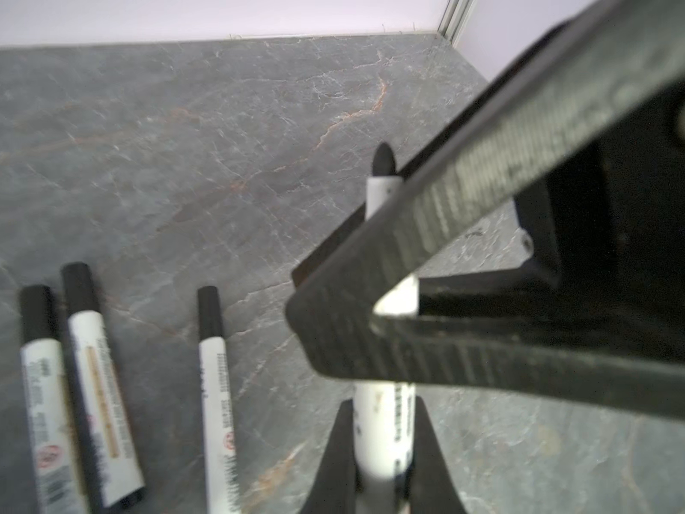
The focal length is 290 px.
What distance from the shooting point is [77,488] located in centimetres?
15.6

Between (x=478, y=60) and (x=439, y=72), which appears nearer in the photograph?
(x=439, y=72)

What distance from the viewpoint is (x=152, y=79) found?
0.31 metres

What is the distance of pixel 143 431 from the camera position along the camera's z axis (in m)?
0.18

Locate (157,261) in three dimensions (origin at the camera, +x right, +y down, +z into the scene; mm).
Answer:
(-131, 3, 225)

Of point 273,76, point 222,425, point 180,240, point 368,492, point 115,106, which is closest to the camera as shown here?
point 368,492

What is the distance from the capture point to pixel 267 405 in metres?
0.19

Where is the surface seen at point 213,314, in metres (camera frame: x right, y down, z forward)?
(-0.083, 0.035, 0.203)

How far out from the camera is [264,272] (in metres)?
0.24

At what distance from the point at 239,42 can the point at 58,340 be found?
0.35m

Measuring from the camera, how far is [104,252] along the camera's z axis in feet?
0.73

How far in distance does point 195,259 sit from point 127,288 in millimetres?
43

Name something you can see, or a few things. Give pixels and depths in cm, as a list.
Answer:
- uncapped black pen (386, 427): 5.9 cm

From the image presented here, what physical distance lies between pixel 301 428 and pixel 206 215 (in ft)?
0.56

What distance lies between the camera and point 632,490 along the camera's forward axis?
0.20 metres

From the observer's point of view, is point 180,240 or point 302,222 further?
point 302,222

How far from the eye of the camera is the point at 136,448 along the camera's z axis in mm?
174

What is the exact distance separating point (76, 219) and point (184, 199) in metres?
0.07
